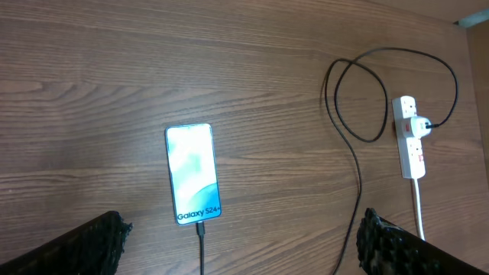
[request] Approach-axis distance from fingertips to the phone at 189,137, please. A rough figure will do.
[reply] 30 cm
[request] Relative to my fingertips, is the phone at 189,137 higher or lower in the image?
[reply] higher
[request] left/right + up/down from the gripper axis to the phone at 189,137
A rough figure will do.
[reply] 9 cm left, 11 cm down
